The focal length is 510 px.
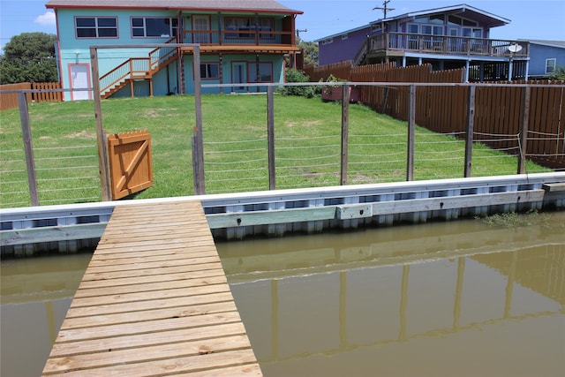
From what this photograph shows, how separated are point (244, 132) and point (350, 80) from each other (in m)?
8.69

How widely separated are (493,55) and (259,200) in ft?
87.5

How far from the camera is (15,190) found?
9609 mm

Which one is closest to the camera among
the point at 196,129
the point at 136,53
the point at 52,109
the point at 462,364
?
the point at 462,364

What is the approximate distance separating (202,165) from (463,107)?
30.0 feet

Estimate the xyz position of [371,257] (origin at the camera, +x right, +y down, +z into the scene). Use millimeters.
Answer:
(1336, 1037, 7691)

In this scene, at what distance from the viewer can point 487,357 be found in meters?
4.75

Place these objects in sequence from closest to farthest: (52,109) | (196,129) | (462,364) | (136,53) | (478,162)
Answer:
(462,364), (196,129), (478,162), (52,109), (136,53)

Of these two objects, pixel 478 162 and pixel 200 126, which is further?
pixel 478 162

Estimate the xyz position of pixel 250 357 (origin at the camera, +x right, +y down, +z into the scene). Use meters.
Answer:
(-0.22, 1.13, 3.43)

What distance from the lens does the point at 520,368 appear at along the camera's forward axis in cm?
455

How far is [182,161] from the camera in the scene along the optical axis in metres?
11.7

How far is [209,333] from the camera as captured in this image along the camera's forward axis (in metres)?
3.76

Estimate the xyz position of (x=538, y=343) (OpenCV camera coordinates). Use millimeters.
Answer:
(2504, 1522, 5004)

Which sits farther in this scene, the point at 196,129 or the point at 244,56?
the point at 244,56

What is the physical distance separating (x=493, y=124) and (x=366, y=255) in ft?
25.2

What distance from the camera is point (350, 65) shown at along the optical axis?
22.2 meters

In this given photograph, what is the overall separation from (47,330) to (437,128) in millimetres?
12873

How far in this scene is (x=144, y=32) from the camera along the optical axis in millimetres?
26922

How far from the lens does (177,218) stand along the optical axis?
22.9ft

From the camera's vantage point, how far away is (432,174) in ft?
35.4

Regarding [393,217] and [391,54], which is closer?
[393,217]

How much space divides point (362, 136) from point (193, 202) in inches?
291
